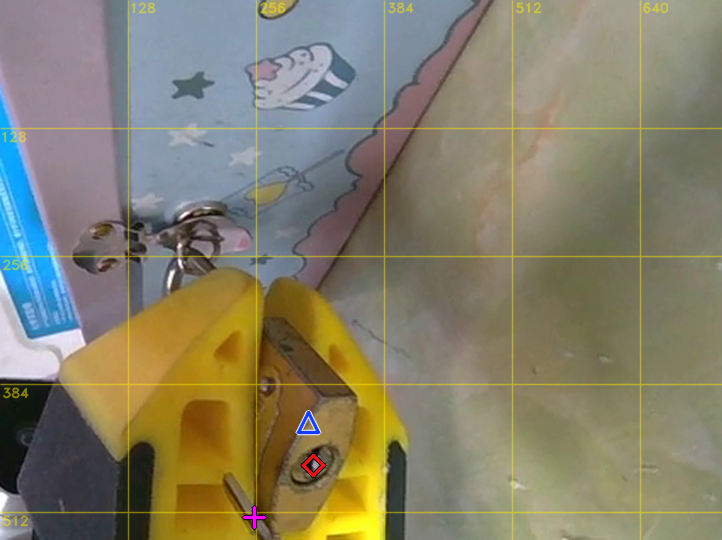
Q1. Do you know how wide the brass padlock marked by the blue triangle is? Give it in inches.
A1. Roughly 0.6 inches

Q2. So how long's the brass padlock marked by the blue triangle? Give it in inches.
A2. Roughly 1.3 inches

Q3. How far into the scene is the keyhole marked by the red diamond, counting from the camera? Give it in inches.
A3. Roughly 4.3 inches

